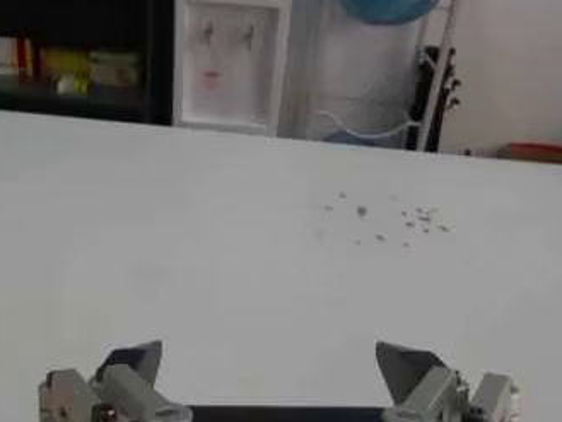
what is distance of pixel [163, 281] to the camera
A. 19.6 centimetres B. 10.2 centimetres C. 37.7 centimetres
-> C. 37.7 centimetres
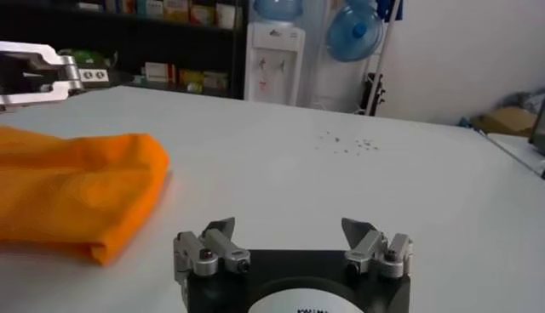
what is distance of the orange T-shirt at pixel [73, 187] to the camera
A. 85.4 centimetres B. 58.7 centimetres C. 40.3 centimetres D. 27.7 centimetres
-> D. 27.7 centimetres
